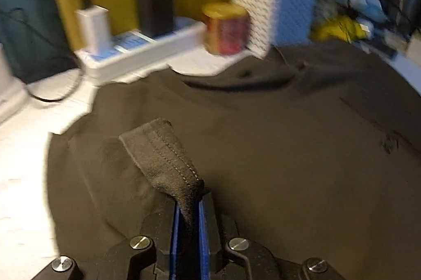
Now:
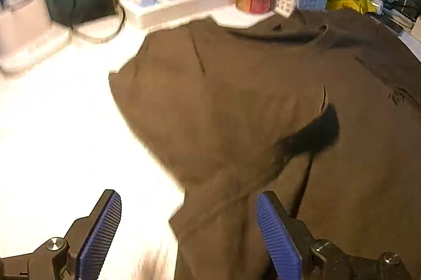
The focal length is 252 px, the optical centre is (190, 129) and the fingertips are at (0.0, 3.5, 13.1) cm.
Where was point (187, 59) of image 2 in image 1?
[136, 121]
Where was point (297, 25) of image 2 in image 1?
[271, 66]
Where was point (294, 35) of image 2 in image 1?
[267, 81]
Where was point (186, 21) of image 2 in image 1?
[143, 74]
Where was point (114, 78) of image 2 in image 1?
[55, 140]
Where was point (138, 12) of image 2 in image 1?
[94, 65]
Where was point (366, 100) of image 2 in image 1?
[352, 154]
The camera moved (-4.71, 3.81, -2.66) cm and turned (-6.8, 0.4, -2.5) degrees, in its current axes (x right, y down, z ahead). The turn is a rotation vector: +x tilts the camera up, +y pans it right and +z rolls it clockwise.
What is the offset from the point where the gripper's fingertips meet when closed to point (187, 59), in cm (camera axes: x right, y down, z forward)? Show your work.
Same point in image 1: (136, 121)
Lens distortion: small
With the camera's turn undone = (136, 121) rotated by (6.8, -0.4, 2.5) degrees = (135, 88)
Disparity in x = 135 − 187 = -52 px
Pixels from centre = 135 − 190 = -55 px
Depth = (focal length × move right − pixels from centre × move ahead) ÷ disparity = (252 × (-4.71) − (-55) × (-2.66)) ÷ (-52) = (-1186.92 − 146.3) ÷ (-52) = -1333.22 ÷ (-52) = 25.6 cm
Right of the camera ≈ -0.3 cm
Down from the camera ≈ -7.3 cm
From the fingertips = (right, down, depth) − fingertips = (-0.3, -7.3, 25.6) − (0.0, 3.5, 13.1) = (-0.3, -10.8, 12.5) cm
Between the fingers? no
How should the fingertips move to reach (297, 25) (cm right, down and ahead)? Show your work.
Same point in image 1: (271, 66)
Lens distortion: too large to triangulate
Depth by eye ≈ 28.6 cm
Right of the camera ≈ 13.9 cm
Down from the camera ≈ -13.6 cm
From the fingertips = (right, down, depth) − fingertips = (13.9, -13.6, 28.6) − (0.0, 3.5, 13.1) = (13.9, -17.1, 15.5) cm
Between the fingers? no
